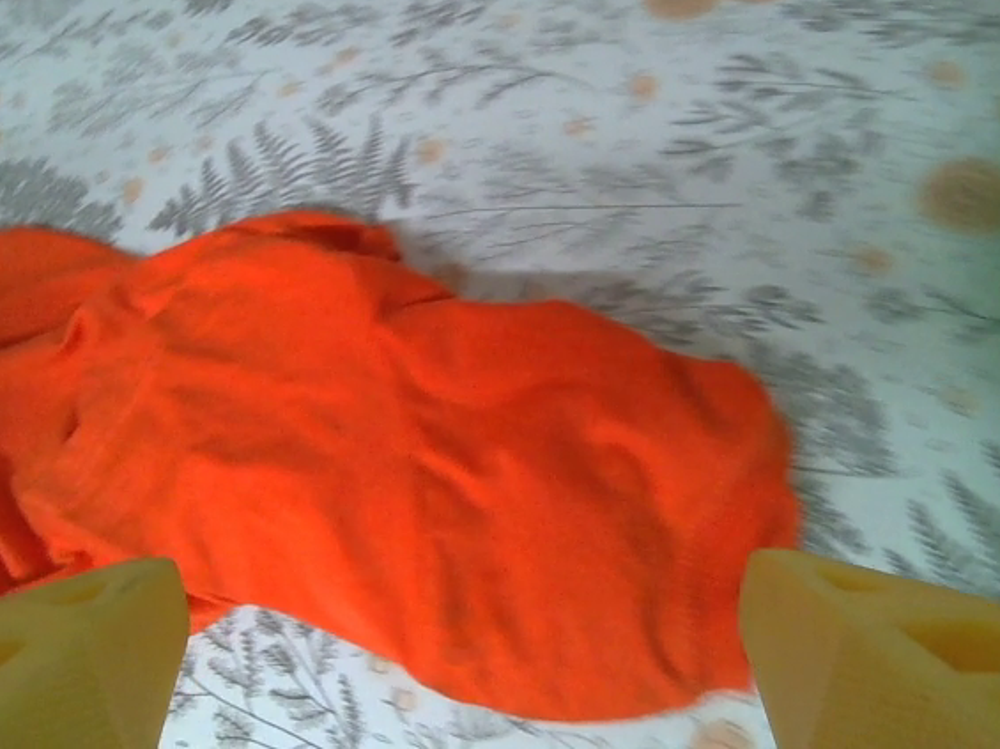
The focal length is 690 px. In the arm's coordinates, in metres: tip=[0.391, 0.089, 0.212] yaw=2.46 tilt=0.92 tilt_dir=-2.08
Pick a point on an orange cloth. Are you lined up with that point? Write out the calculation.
Orange cloth: pixel (517, 500)
Where the gripper would land, going straight down: (565, 632)
Offset right in the image ≈ -0.014 m
Offset up in the image ≈ 0.046 m
Image right, in the arm's axes = (cos(yaw), sin(yaw)) = (cos(2.46), sin(2.46)) = (-0.777, 0.630)
Image up, in the arm's axes = (-sin(yaw), cos(yaw)) = (-0.630, -0.777)
Move = offset right · image right + offset up · image up = -0.014 · (-0.777, 0.630) + 0.046 · (-0.630, -0.777) = (-0.018, -0.045) m
New position = tip + move = (0.391, 0.089) + (-0.018, -0.045) = (0.373, 0.044) m
Distance to move = √((-0.018)² + (-0.045)²) = 0.048 m
Lined up (within 0.02 m)? 0.048 ≥ 0.02, so no
